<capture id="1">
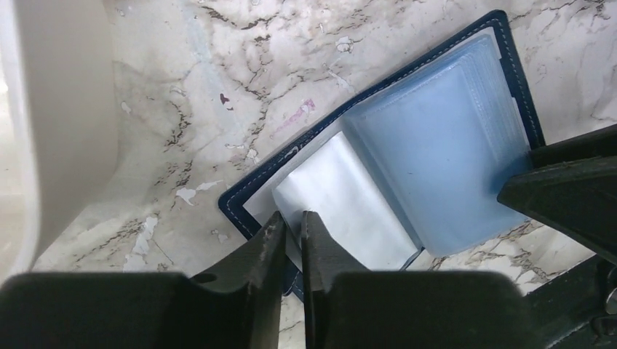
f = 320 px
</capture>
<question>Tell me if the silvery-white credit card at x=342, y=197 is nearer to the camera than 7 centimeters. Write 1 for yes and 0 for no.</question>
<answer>0</answer>
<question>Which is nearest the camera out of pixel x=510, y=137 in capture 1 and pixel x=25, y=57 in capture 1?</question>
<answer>pixel x=25, y=57 in capture 1</answer>
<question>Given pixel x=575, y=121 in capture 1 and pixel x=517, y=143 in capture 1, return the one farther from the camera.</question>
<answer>pixel x=575, y=121 in capture 1</answer>
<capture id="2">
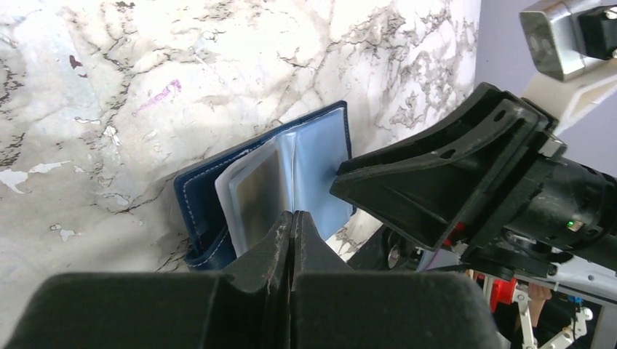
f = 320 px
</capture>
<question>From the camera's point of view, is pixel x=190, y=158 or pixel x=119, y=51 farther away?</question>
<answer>pixel x=190, y=158</answer>
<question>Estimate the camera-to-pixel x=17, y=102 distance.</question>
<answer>11 centimeters</answer>
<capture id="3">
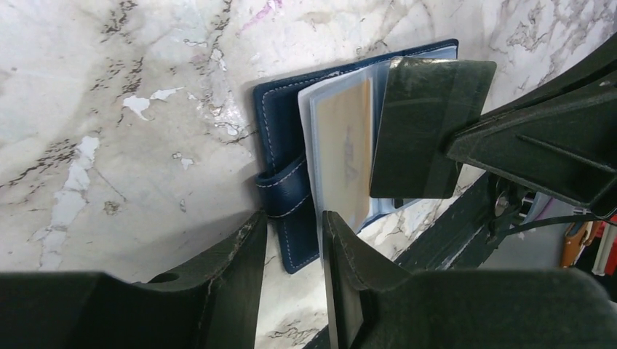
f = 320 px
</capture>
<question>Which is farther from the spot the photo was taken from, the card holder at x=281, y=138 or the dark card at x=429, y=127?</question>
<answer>the dark card</answer>
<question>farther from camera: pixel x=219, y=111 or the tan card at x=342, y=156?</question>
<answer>the tan card at x=342, y=156</answer>
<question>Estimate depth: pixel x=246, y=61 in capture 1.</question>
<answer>14 centimeters</answer>
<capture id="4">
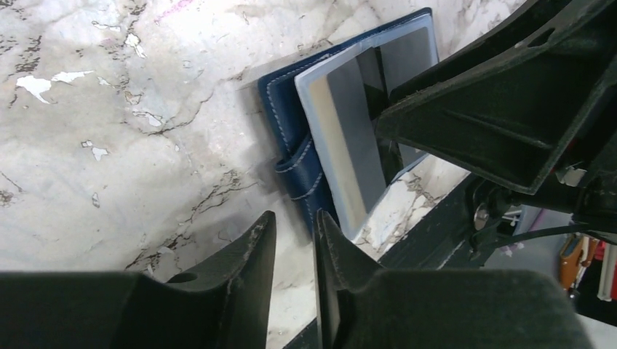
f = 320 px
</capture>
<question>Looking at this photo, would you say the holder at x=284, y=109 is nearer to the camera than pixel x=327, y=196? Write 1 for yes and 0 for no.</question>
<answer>1</answer>
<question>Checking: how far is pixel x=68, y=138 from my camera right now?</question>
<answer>11 centimeters</answer>
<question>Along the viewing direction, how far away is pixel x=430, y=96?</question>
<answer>15 centimeters</answer>
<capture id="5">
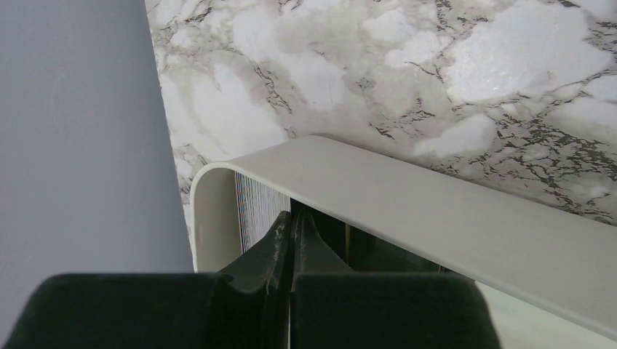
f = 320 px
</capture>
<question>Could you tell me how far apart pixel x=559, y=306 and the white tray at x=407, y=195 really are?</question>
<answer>6 centimeters</answer>
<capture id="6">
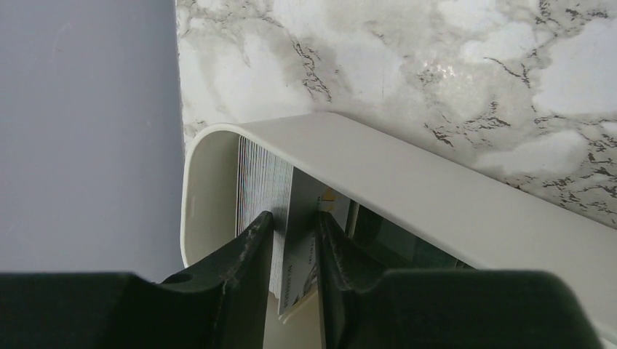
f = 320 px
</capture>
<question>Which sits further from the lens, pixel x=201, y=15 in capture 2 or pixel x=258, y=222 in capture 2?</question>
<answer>pixel x=258, y=222 in capture 2</answer>
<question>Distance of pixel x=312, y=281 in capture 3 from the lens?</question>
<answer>19 centimeters</answer>
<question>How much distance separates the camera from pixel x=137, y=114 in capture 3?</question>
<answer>11 centimeters</answer>
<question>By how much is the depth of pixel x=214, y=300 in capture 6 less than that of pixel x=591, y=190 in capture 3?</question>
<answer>11 centimeters</answer>
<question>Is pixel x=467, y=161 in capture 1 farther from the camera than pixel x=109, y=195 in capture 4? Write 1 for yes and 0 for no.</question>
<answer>1</answer>
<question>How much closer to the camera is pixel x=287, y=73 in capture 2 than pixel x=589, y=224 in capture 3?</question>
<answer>45 centimeters</answer>
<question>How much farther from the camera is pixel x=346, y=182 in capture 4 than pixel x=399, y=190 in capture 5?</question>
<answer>4 centimeters</answer>
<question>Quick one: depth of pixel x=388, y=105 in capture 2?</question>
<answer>32 centimeters</answer>
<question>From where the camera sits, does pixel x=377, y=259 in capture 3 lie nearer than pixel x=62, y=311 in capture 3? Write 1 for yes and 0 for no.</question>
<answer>0</answer>
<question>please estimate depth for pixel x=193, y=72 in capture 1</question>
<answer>13 centimeters</answer>
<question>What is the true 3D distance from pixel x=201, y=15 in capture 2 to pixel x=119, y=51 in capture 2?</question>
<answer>4 centimeters</answer>
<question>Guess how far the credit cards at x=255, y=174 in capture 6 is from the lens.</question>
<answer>15 centimeters</answer>
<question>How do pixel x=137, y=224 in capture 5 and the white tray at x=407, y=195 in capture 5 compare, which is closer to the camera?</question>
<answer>the white tray at x=407, y=195 in capture 5</answer>
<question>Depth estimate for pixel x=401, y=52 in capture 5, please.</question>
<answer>16 centimeters</answer>
